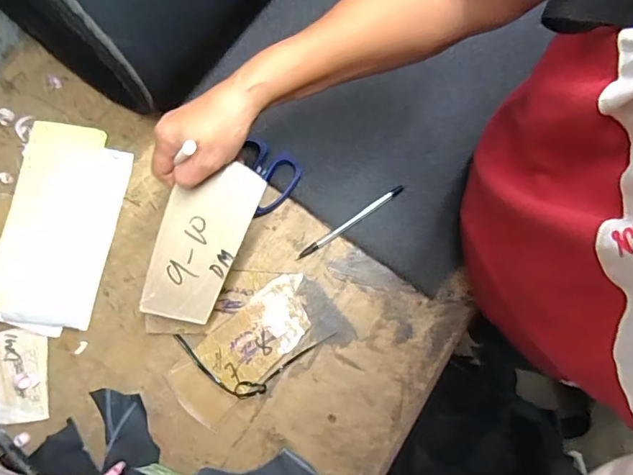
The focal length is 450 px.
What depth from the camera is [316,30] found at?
359 mm

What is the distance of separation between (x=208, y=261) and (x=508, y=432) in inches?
20.21

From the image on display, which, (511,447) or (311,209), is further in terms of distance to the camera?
(511,447)

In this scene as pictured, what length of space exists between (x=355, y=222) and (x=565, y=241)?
259 mm

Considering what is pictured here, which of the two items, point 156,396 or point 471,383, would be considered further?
point 471,383

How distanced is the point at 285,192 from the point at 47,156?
271 millimetres

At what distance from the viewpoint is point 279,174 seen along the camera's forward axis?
1.659ft

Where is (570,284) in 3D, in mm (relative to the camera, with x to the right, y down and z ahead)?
(149, 28, 265)

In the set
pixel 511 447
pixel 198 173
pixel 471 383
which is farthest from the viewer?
pixel 471 383

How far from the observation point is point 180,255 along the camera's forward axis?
40.7 cm

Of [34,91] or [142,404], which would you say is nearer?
[142,404]

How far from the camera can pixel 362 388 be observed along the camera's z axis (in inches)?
18.36

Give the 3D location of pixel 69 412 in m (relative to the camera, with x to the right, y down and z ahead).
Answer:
(-0.251, 0.178, 0.457)

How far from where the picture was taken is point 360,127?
522 millimetres

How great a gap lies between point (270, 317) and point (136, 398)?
158 millimetres

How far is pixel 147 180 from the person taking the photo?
1.673 ft

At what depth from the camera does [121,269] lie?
0.489 metres

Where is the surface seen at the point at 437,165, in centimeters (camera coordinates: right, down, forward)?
(13.8, -8.2, 51.2)

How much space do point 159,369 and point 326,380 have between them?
174 mm

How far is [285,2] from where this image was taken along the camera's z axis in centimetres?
55.1

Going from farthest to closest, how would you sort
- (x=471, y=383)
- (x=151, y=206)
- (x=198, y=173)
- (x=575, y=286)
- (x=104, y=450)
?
1. (x=471, y=383)
2. (x=151, y=206)
3. (x=104, y=450)
4. (x=198, y=173)
5. (x=575, y=286)

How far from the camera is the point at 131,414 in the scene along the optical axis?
453mm

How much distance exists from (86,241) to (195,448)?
0.818 feet
